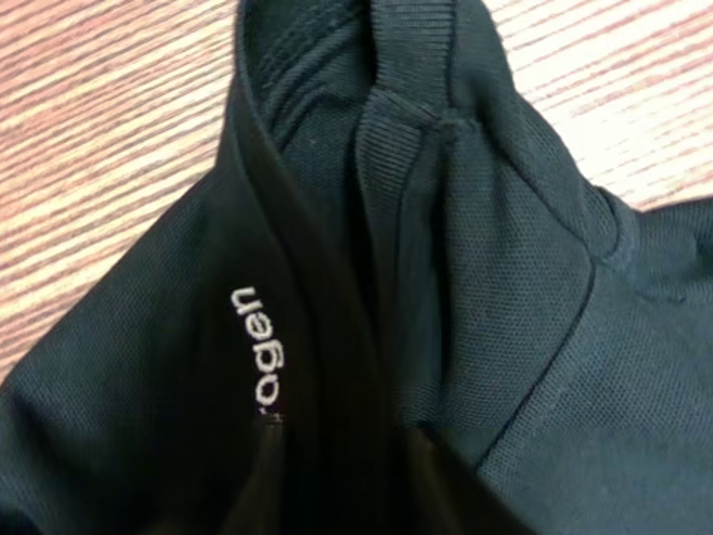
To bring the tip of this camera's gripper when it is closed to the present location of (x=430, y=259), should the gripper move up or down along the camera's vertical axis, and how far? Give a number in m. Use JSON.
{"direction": "up", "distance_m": 0.036}

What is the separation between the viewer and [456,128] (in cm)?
10.7

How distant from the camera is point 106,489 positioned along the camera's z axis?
4.26 inches

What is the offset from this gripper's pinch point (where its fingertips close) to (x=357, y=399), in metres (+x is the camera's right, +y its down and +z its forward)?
(0.003, -0.007, 0.005)

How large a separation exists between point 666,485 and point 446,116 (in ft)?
0.312

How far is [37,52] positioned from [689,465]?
0.604 feet

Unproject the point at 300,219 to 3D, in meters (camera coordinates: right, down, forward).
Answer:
(-0.012, -0.010, 0.104)

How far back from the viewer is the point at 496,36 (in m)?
0.109

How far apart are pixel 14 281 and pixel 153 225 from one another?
4.3 centimetres

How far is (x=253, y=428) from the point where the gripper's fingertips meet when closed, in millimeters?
21

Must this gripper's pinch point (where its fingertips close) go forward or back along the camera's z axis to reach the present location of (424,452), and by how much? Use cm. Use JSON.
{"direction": "back", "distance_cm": 1.8}

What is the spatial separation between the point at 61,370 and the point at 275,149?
0.069 metres

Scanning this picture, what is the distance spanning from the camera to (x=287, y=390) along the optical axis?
0.339 ft

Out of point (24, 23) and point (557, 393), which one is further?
point (24, 23)

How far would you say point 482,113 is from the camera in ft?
0.350

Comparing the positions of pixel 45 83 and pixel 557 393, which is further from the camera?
pixel 45 83

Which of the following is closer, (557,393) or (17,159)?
(557,393)

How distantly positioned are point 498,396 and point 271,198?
0.064m

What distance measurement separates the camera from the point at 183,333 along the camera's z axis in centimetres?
10.8

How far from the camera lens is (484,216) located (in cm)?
10.3

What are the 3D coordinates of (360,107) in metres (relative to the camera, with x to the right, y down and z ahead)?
(0.001, -0.036, 0.110)

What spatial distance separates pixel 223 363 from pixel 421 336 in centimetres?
4.4

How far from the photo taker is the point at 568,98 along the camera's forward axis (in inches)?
4.67

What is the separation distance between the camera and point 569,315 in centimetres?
10.0

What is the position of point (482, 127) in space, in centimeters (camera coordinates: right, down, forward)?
(2.8, -3.1, 10.7)
